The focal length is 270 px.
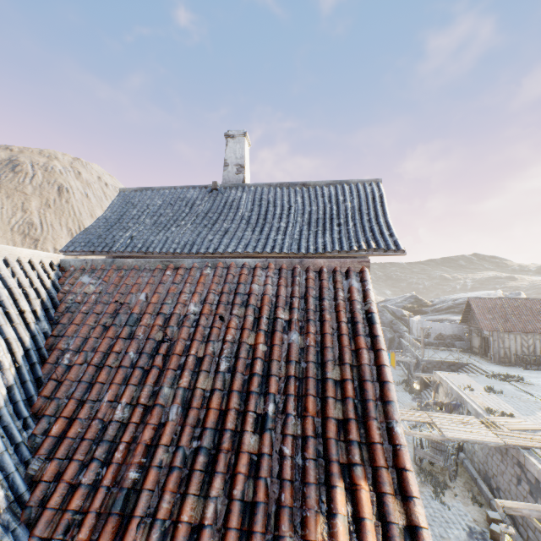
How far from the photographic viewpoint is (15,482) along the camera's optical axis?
8.43ft

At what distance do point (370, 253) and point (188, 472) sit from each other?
20.7 ft

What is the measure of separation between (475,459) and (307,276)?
16.9 metres

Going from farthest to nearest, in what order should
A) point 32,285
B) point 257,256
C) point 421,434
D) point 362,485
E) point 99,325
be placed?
1. point 421,434
2. point 257,256
3. point 32,285
4. point 99,325
5. point 362,485

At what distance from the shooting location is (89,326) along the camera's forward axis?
397 centimetres

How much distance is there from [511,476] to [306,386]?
46.7 feet

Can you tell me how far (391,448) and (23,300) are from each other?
16.7 feet

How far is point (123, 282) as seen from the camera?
4.53 metres

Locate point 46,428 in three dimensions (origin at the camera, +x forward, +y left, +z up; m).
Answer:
(3.04, 2.52, -1.78)

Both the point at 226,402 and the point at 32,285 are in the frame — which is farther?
the point at 32,285

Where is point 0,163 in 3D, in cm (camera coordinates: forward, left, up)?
(6744, 6733, 2666)

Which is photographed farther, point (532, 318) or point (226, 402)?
point (532, 318)

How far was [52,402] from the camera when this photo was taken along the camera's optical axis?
3.21 metres

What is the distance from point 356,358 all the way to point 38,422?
12.2 feet

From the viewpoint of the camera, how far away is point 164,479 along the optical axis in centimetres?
259

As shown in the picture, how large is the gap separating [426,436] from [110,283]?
13.2 m

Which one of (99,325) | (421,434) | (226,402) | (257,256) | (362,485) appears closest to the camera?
(362,485)

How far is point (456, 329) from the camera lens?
103ft

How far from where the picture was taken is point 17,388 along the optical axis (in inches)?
124

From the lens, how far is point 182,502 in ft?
8.00

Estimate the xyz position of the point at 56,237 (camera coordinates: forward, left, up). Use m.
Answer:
(55.03, 43.60, 6.79)

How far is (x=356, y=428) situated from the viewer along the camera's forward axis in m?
2.75

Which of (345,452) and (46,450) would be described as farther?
(46,450)
